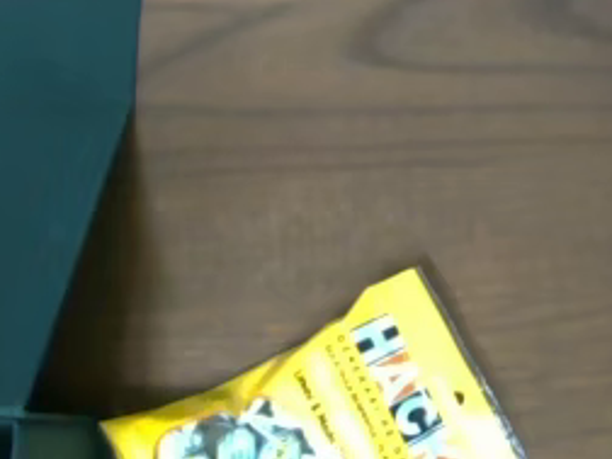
distance camera the spot at pixel <268, 278>
Answer in mm.

386 mm.

Depth estimate for the spot at pixel <295, 295>, please. Answer in mm.

381 mm.

distance from the spot at pixel <268, 278> to the spot at pixel <452, 35>, in mm?

153 mm.

distance camera the spot at pixel <452, 35>
Answer in mm.

399 mm.

Of the spot at pixel <134, 200> and the spot at pixel <452, 375>, which has the smaller depth?

The spot at pixel <452, 375>.

Tell me the distance from the camera to the spot at pixel <501, 314>. Answer in mm.

360 mm.

Tell me the distance between the spot at pixel <265, 384> and the spot at pixel <501, 314>. Answer in mm.

112 mm.

